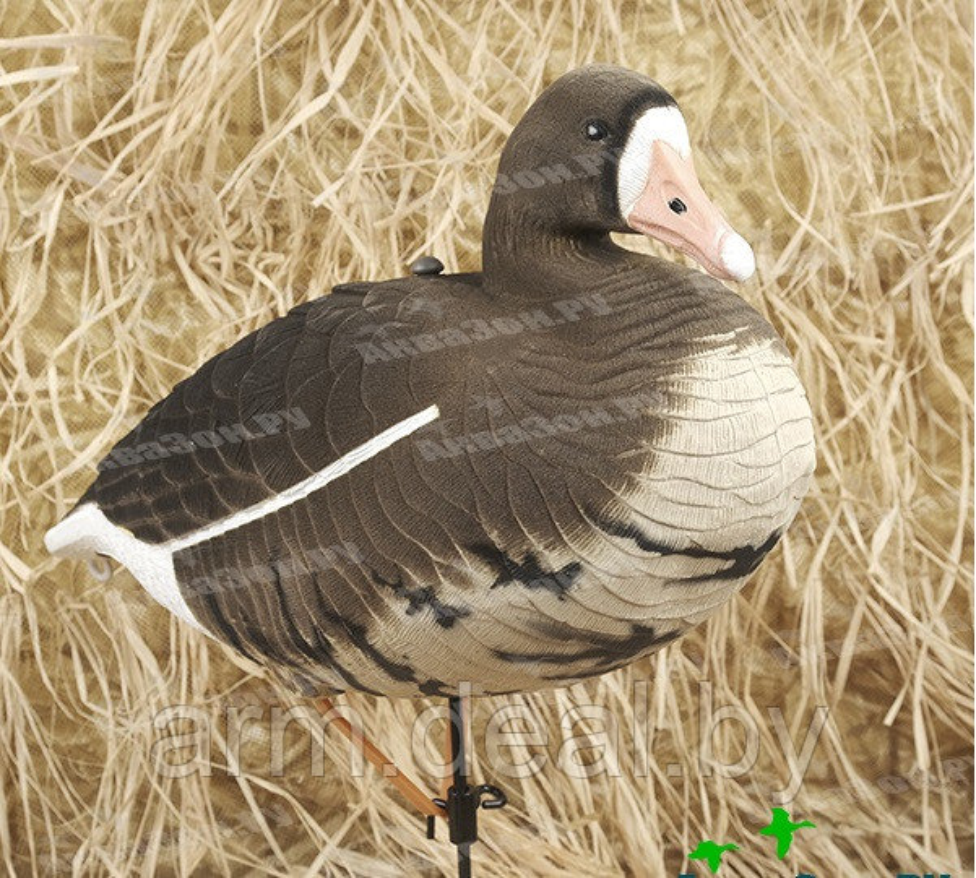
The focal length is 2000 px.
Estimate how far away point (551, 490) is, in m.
1.20
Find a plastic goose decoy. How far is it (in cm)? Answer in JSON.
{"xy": [481, 437], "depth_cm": 121.3}
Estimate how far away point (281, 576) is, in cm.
128.1
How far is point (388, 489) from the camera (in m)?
1.23
